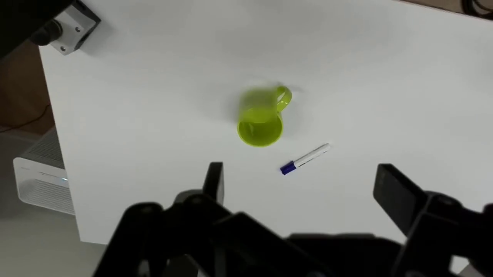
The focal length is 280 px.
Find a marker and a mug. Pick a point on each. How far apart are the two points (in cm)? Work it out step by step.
Marker: at (324, 148), depth ≈ 65.2 cm
Mug: at (260, 106), depth ≈ 50.5 cm
Gap in the image plane ≈ 17.3 cm
Depth gap = 65.2 - 50.5 = 14.7 cm
Distance = sqrt(gap in the image plane^2 + depth gap^2) = sqrt(17.3^2 + 14.7^2) = 22.7 cm
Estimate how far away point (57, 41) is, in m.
0.490
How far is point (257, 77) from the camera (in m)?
0.572
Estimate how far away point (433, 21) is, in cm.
50.5
